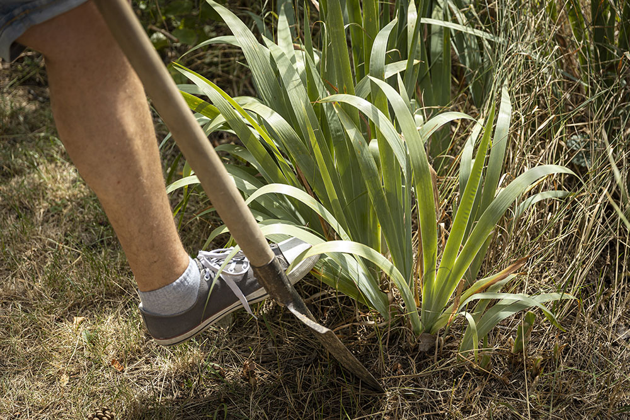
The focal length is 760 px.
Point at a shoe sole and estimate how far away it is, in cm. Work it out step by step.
Pixel: (237, 304)
Endpoints: (160, 344), (318, 259)
Span in pixels = √((318 − 160)² + (344 − 259)²) = 179 px
Real span ≈ 26.2 cm
Distance = focal length × real span ÷ span in pixels = 760 × 26.2 ÷ 179 = 111.2 cm
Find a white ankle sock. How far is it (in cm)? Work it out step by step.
Pixel: (174, 293)
Endpoints: (145, 311), (200, 276)
Span in pixels = √((200 − 145)² + (311 − 276)²) = 65 px
Real span ≈ 9.4 cm
Distance = focal length × real span ÷ span in pixels = 760 × 9.4 ÷ 65 = 109.9 cm
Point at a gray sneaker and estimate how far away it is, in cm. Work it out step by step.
Pixel: (223, 291)
Endpoints: (151, 334), (306, 243)
Span in pixels = √((306 − 151)² + (334 − 243)²) = 180 px
Real span ≈ 26.5 cm
Distance = focal length × real span ÷ span in pixels = 760 × 26.5 ÷ 180 = 111.9 cm
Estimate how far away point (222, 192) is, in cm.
95.0
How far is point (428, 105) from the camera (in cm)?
139.0
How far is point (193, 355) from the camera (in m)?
1.20
